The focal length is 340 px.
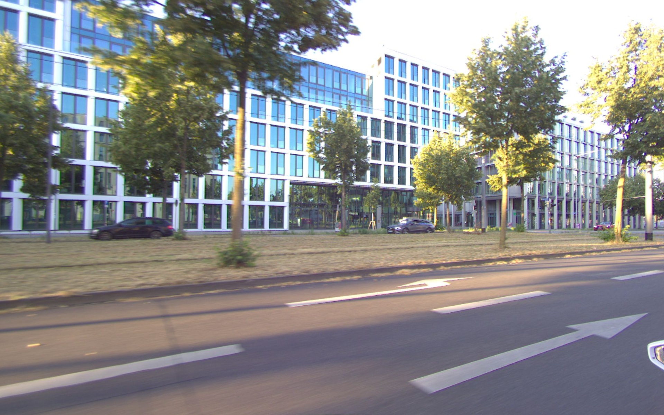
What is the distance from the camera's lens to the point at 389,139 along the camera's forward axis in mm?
54658

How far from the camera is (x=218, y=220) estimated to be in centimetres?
4134

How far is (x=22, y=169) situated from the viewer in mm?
22532

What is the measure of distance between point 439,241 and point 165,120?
14.7 m

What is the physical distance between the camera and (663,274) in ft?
28.3

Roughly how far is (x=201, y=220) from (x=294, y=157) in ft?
47.6

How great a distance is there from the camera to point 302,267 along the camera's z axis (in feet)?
25.4

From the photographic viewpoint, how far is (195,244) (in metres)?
14.6

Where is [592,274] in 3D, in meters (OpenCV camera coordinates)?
(6.32, 1.51, 8.35)

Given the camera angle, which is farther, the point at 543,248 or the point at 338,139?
the point at 338,139

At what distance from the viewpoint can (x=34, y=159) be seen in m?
22.5

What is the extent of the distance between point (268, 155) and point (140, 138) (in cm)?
2818

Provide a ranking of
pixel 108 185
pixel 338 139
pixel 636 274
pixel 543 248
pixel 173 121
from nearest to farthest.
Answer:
pixel 636 274 < pixel 543 248 < pixel 173 121 < pixel 338 139 < pixel 108 185

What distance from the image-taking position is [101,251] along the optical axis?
11585 millimetres

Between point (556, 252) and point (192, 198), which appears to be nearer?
point (556, 252)

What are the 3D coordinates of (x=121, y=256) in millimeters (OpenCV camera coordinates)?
(-6484, 1356, 10378)

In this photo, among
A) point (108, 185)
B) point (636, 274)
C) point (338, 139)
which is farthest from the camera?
point (108, 185)

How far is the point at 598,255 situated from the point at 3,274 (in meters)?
17.2

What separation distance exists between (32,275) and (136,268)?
184 cm

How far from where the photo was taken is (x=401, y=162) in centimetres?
5589

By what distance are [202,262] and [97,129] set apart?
35.0 m

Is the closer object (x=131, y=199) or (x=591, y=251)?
(x=591, y=251)

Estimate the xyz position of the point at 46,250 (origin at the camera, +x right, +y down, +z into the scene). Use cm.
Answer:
(-990, 135, 1169)
